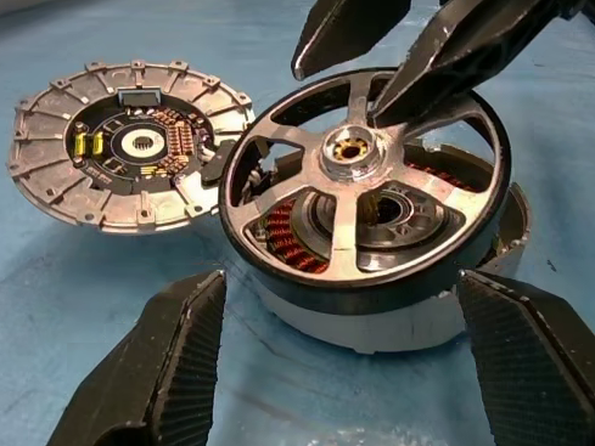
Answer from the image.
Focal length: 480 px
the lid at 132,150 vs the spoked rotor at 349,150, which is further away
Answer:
My answer is the lid.
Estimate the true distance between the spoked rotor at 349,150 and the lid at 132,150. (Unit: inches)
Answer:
3.6in or so.
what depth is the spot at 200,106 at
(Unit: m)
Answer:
0.203m, roughly.
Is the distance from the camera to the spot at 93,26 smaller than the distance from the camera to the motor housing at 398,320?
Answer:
no
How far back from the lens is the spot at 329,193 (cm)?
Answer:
13.9cm from the camera.
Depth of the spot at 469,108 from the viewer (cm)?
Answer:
It's roughly 13.5cm from the lens.
